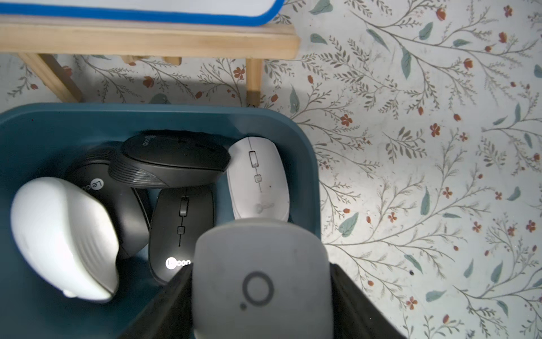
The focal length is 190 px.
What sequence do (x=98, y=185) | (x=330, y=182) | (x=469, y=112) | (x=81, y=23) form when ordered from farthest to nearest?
1. (x=469, y=112)
2. (x=330, y=182)
3. (x=98, y=185)
4. (x=81, y=23)

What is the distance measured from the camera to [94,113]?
0.14 meters

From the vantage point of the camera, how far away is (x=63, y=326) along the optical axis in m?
0.14

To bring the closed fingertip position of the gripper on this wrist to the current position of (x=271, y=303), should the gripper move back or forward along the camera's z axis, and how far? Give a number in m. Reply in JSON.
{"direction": "back", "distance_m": 0.030}

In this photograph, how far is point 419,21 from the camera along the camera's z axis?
256 mm

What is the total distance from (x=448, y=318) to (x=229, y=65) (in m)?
0.40

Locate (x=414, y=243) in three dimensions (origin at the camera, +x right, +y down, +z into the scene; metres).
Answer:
(0.194, 0.093, 0.243)

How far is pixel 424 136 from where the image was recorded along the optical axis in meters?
0.25

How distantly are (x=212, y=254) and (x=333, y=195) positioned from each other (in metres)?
0.19

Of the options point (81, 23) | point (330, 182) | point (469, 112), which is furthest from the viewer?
point (469, 112)

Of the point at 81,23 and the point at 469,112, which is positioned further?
the point at 469,112

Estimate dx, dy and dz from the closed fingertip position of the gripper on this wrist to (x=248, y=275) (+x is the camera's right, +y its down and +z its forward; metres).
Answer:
(-0.006, -0.015, -0.028)

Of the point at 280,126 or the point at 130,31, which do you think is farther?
the point at 280,126

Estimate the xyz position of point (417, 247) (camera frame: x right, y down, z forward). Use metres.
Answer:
(0.199, 0.097, 0.244)

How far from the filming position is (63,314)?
15.2 cm

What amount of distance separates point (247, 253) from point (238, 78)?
19.4cm

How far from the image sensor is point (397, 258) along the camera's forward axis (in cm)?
23.9

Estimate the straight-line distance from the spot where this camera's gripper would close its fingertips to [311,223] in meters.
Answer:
0.08

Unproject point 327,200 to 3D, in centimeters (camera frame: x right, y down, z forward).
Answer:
(7.6, 3.8, 22.7)

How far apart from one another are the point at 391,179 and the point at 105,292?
316mm

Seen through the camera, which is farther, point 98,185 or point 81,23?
point 98,185

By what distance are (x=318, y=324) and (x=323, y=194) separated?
16.8cm

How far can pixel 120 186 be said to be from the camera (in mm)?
166

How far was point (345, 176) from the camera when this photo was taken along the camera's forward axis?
23.2 centimetres

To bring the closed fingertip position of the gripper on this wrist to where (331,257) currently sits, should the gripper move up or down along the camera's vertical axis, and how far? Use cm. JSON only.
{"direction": "down", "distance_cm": 5.1}

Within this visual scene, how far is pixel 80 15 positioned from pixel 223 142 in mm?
131

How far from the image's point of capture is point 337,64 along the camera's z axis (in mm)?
236
